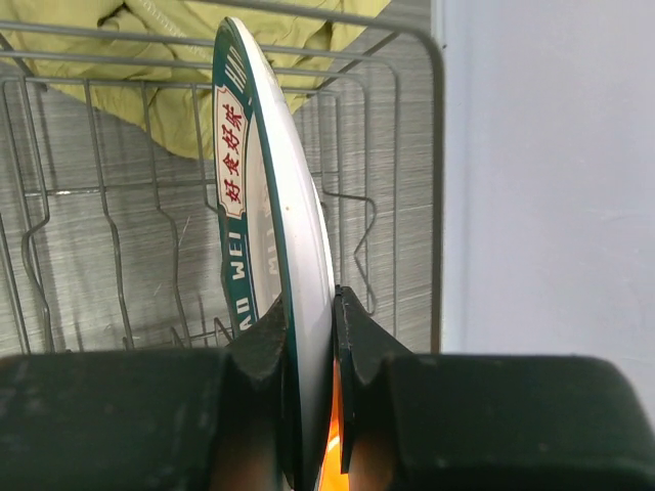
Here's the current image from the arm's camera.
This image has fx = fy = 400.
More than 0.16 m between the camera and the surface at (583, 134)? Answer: Yes
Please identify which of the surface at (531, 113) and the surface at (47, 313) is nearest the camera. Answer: The surface at (47, 313)
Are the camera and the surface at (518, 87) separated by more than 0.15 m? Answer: Yes
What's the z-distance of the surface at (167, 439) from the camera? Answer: 0.032 m
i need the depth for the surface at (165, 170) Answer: 0.276 m
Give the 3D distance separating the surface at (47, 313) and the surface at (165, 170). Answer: 0.121 m
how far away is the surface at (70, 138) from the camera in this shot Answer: 0.248 m
